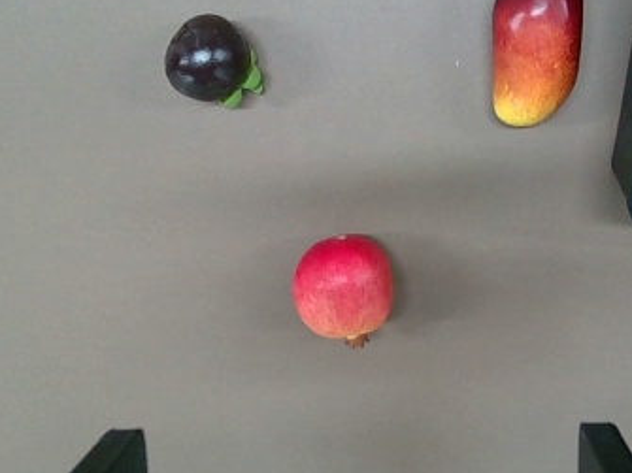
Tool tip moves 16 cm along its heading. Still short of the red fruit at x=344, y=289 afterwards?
Yes.
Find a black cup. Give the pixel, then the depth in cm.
This image doesn't seem to have a black cup in it.
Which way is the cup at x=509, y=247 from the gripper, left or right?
I can't find the cup in this picture.
